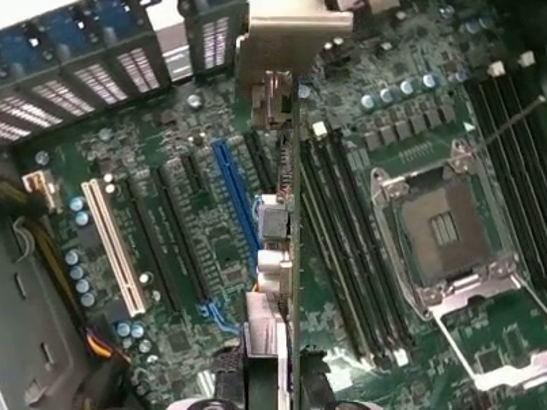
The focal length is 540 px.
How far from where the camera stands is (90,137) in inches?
12.84

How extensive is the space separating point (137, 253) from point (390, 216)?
161 millimetres

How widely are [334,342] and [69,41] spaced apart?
23.5cm

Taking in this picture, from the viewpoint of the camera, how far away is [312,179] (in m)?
0.34

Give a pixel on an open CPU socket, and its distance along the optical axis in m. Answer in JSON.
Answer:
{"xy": [445, 228], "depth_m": 0.349}

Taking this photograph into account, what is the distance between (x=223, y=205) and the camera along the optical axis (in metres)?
0.33

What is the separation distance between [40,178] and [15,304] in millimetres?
79

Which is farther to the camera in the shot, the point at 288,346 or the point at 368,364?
the point at 368,364

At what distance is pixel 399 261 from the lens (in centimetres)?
34.5

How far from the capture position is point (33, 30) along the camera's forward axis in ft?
0.69

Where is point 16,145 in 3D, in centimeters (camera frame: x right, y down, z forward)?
(-15.9, -3.7, 32.1)

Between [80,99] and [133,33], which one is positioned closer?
[133,33]

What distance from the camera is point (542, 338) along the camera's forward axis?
356mm

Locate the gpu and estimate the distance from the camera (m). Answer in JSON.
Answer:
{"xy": [268, 287], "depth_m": 0.154}

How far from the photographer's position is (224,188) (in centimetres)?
33.4

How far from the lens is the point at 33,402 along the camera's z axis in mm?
235

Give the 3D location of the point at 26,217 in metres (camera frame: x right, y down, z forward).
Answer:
(-0.136, 0.007, 0.285)

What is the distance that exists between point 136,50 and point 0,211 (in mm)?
117
